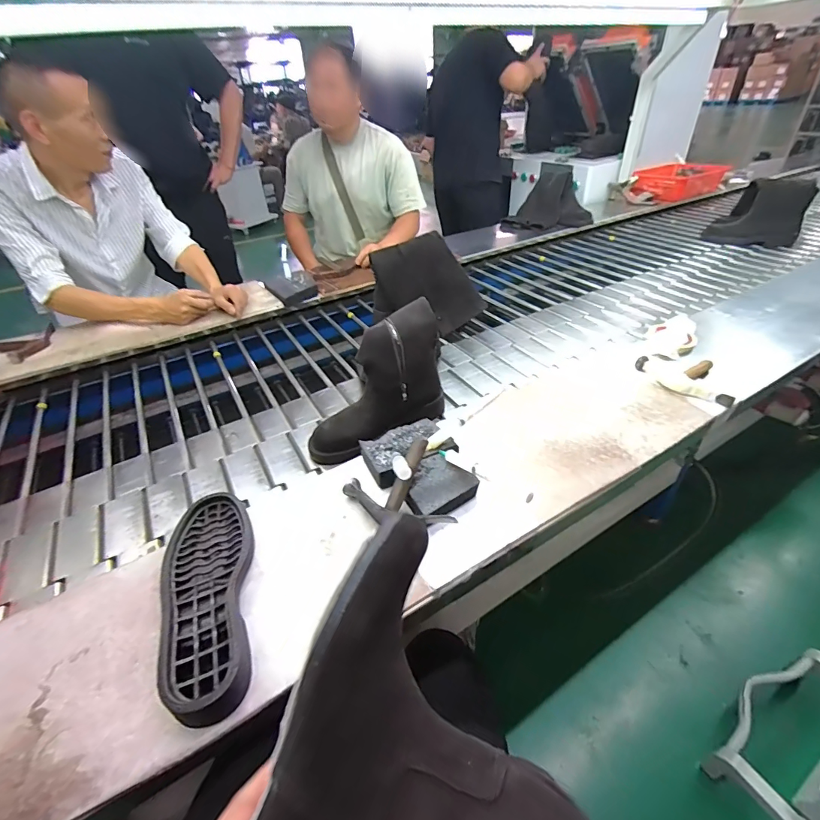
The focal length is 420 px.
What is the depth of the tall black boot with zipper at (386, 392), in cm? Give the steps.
Edges: (423, 298), (315, 463)
Actual span: about 34.9 cm
Span in pixels = sqrt((423 - 315)^2 + (463 - 298)^2) = 197 px
Distance from the camera = focal length * actual span / span in pixels = 420 * 34.9 / 197 = 74.4 cm
